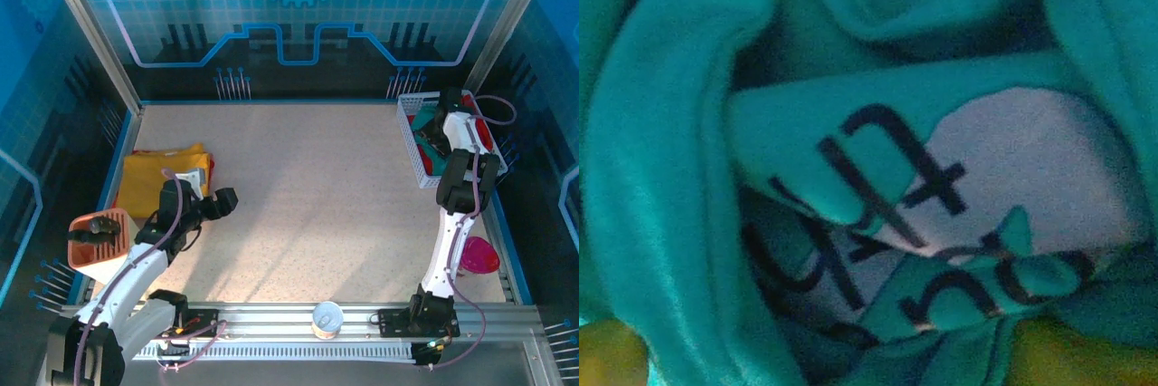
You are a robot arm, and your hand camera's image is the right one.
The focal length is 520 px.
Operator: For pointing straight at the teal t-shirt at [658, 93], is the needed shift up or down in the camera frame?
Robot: up
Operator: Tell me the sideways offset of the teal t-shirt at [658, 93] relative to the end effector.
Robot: left 0.023m
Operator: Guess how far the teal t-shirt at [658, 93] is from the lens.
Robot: 0.070m
